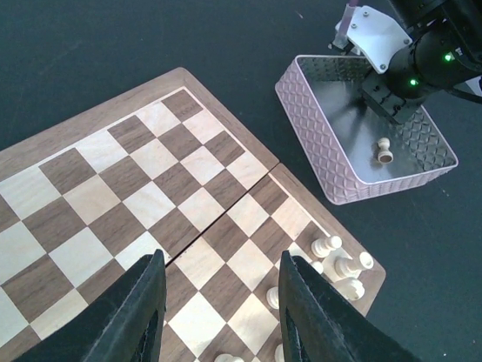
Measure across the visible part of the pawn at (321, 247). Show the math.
Actual span: about 2.7 cm
Edge pixels: (311, 250), (341, 243)
Span in pixels = sqrt((341 - 311)^2 + (250 - 243)^2) = 31 px
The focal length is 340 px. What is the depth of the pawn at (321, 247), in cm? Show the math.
Depth = focal length * actual span / span in pixels = 340 * 2.7 / 31 = 29.6 cm
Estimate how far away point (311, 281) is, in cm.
7.4
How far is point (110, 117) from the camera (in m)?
0.30
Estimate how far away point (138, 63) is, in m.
0.37
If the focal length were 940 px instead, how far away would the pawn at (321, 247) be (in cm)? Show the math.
Depth = focal length * actual span / span in pixels = 940 * 2.7 / 31 = 81.9 cm
